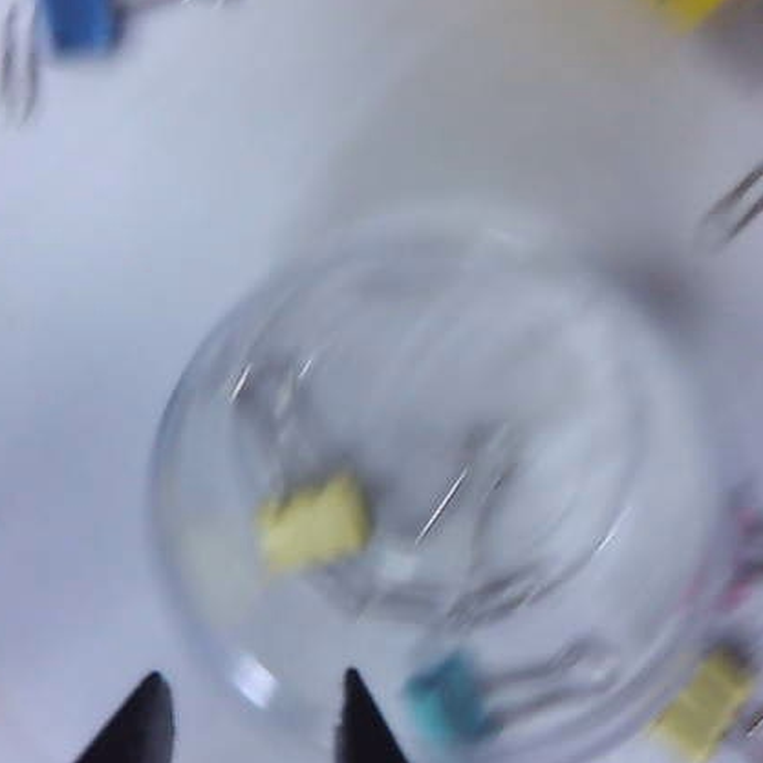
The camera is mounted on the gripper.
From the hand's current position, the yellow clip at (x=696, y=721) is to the right.
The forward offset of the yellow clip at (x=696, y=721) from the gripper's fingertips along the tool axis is 6 centimetres.
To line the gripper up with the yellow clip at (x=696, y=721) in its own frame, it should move 9 centimetres right and 9 centimetres down.
